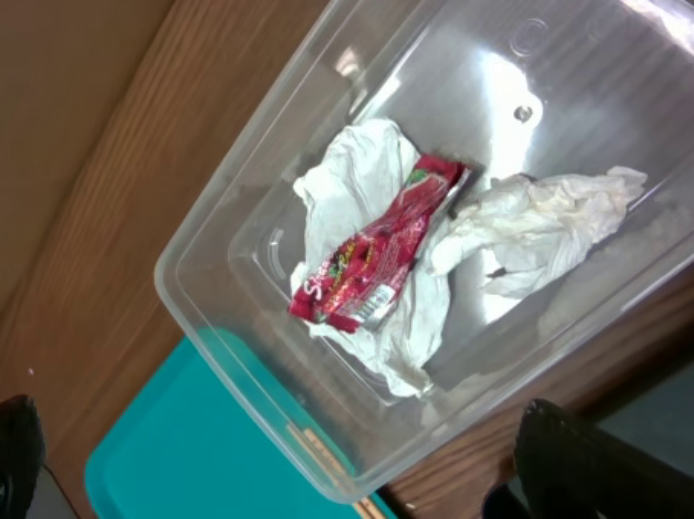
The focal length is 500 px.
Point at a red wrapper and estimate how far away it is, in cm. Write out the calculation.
Position in the image: (381, 248)
Endpoints: (323, 321), (468, 168)
Span in pixels = sqrt((468 - 323)**2 + (321 - 168)**2) = 211 px
True span ~ 12.9 cm
Distance = focal length * true span / span in pixels = 500 * 12.9 / 211 = 30.6 cm
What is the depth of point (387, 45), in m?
0.320
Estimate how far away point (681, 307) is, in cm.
27.1
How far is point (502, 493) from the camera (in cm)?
32.5
